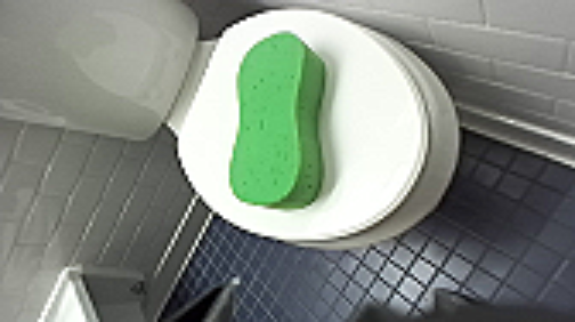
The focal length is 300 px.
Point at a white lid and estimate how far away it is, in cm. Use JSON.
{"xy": [374, 118], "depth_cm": 36.8}
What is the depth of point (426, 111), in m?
0.341
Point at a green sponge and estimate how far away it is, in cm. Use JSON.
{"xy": [275, 169], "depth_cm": 36.6}
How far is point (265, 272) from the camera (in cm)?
98.1
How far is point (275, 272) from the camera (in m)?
0.957
